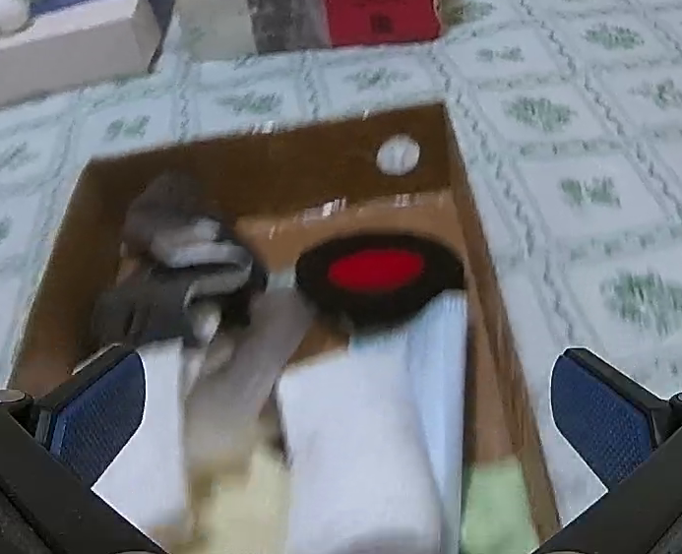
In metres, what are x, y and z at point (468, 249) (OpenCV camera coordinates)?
(0.069, -0.014, 0.394)

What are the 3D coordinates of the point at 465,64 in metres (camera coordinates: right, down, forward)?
(0.096, -0.162, 0.545)

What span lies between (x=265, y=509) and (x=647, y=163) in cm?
32.8

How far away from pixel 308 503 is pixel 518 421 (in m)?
0.09

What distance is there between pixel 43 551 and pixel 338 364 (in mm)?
244

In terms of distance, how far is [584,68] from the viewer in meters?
0.52

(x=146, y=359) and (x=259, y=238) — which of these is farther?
(x=259, y=238)

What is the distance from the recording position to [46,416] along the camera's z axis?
9.8 centimetres

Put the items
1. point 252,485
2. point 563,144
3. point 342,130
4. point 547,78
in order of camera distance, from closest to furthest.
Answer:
point 252,485
point 342,130
point 563,144
point 547,78

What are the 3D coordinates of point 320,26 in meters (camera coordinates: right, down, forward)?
(-0.017, -0.207, 0.587)

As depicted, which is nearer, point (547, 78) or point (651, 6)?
point (547, 78)

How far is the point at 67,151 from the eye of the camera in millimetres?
541

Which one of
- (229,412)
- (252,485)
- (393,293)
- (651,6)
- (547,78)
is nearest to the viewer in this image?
(252,485)

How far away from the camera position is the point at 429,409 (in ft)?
0.98

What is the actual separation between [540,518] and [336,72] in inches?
16.10

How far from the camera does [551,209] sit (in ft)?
1.39

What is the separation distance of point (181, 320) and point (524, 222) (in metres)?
0.21

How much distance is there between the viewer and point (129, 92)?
58.0cm

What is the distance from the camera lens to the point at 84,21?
57.9cm

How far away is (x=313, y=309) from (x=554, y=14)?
1.249 feet

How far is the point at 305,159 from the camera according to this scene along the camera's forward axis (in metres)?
0.42

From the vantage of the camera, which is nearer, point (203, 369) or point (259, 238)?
point (203, 369)

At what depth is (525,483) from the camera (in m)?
0.27
